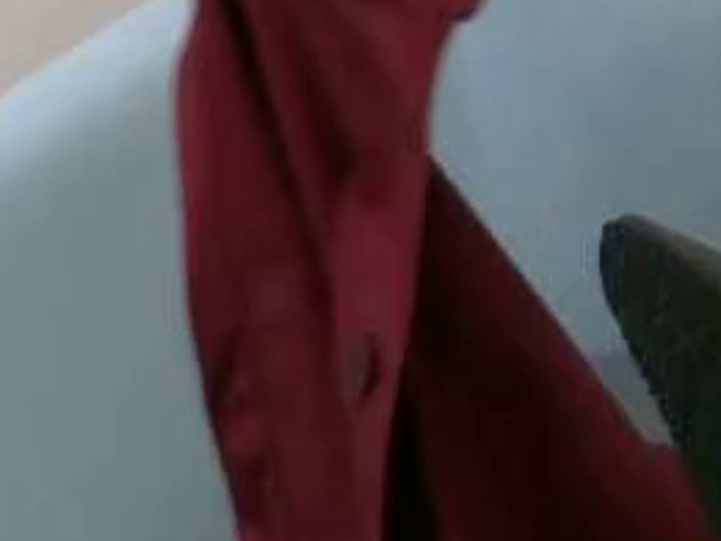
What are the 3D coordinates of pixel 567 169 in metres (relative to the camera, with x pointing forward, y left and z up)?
(0.803, -0.165, 0.063)

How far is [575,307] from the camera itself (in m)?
0.848

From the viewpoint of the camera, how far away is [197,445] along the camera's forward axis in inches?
26.75

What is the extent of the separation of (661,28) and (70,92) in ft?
1.416

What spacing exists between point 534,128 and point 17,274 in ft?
1.464

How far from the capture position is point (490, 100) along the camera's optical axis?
2.704ft

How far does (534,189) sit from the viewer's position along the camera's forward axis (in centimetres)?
83.4

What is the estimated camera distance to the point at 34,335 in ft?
1.945

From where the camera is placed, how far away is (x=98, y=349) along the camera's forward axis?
2.042ft

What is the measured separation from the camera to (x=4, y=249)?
578 mm

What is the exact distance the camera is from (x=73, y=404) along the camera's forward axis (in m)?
0.613

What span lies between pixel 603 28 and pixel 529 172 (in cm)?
12.1

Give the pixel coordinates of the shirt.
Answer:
(354,396)

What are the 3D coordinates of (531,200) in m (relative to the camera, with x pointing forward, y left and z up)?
(0.841, -0.143, 0.047)
